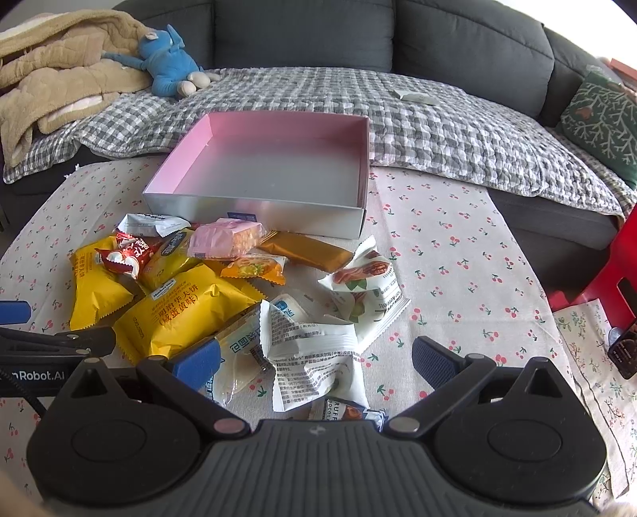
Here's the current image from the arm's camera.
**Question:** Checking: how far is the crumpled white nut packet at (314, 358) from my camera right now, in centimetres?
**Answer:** 17.4

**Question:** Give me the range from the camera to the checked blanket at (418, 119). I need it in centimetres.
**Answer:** 42.5

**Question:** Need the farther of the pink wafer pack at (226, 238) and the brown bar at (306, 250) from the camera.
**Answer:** brown bar

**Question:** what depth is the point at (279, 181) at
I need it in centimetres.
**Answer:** 36.3

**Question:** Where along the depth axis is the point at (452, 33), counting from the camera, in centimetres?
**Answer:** 62.1

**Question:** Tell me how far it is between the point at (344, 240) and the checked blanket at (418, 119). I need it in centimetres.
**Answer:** 28.3

